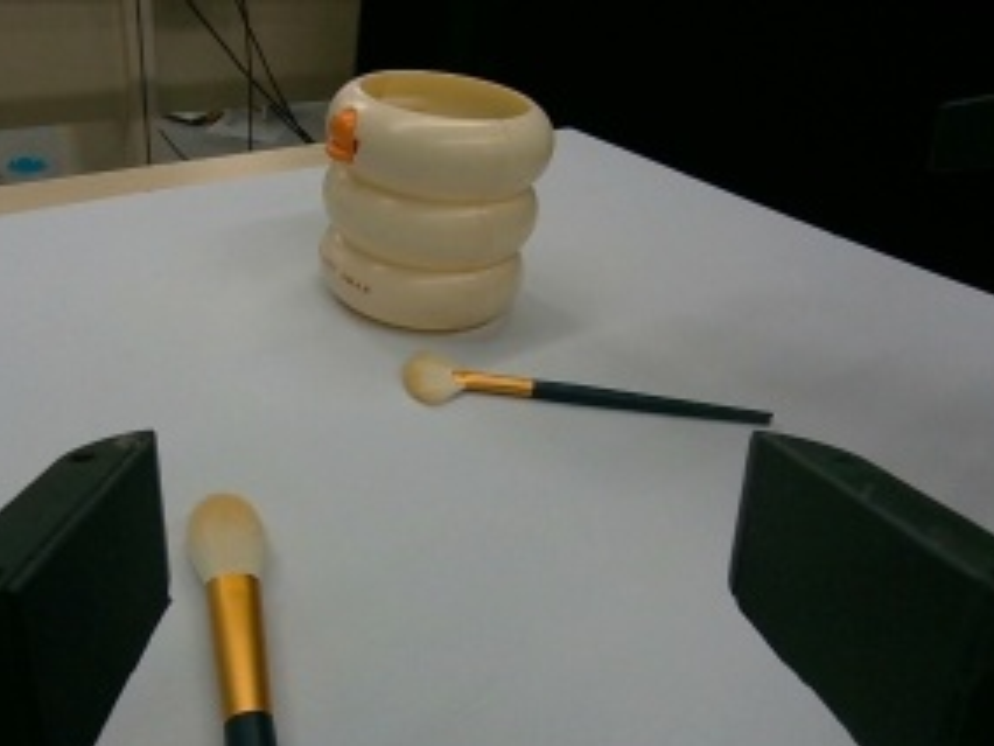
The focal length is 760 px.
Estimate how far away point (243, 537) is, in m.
0.23
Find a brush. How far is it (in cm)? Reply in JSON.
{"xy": [225, 530], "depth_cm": 23.5}
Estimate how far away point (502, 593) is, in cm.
24.5
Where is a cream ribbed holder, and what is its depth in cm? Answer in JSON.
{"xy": [435, 134], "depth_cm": 30.7}
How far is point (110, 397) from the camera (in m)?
0.30
